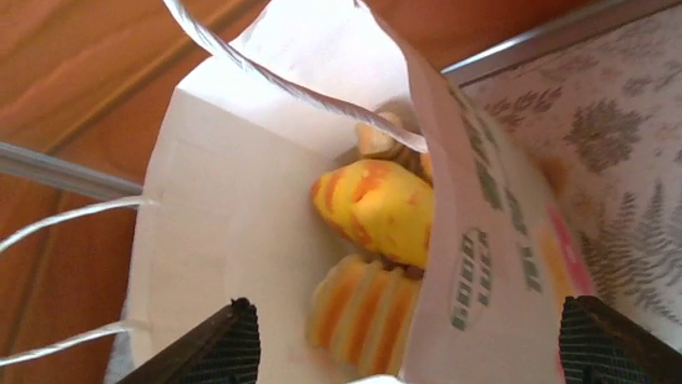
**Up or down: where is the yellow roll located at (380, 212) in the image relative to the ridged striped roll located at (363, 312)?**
up

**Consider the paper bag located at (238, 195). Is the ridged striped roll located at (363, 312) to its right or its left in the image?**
right

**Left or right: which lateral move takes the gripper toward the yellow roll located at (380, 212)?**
left

